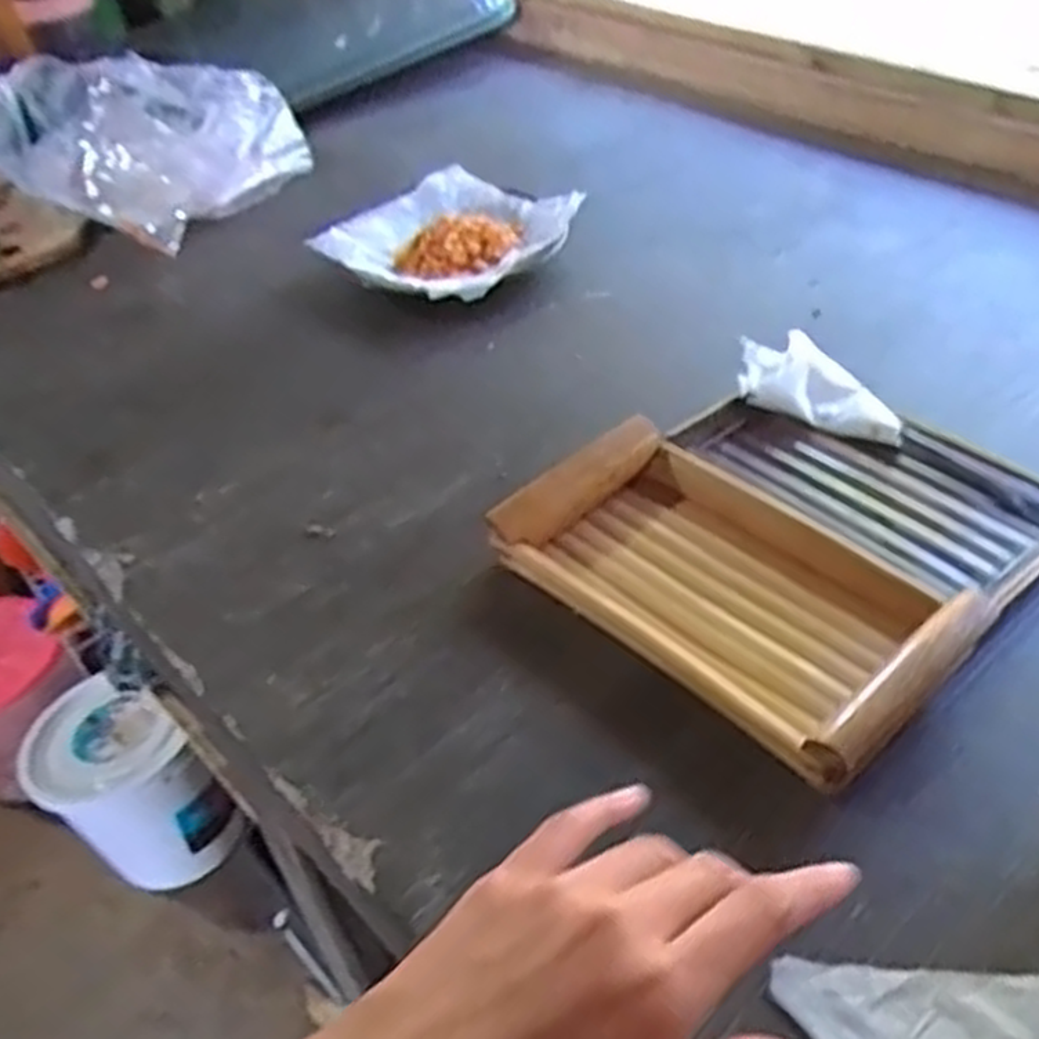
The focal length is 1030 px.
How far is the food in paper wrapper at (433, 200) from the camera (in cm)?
86.1
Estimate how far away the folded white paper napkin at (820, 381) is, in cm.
66.4
